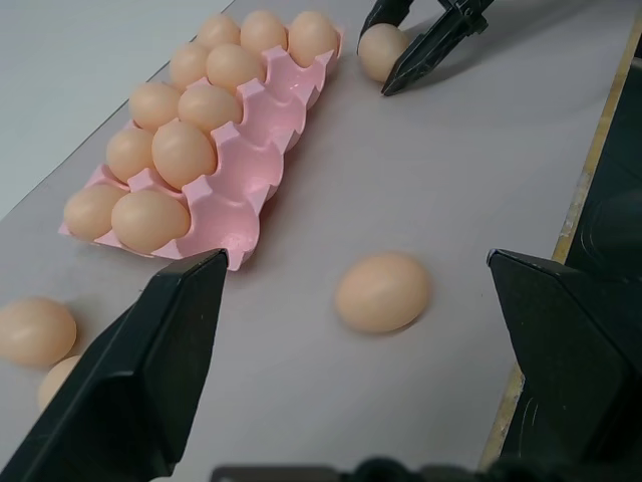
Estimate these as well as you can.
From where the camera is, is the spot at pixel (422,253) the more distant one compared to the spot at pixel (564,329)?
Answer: Yep
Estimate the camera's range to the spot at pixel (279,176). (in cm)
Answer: 24.6 centimetres
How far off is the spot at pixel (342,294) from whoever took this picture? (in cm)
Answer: 19.1 centimetres
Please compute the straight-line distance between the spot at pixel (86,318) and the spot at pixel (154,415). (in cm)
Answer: 22.1 centimetres
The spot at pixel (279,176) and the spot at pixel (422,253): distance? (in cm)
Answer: 9.8 centimetres
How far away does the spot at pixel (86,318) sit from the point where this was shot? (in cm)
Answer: 24.6 centimetres
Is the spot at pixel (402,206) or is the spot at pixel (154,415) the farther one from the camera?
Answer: The spot at pixel (402,206)
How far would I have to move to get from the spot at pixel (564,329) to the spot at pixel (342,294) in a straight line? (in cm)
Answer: 12.4 centimetres
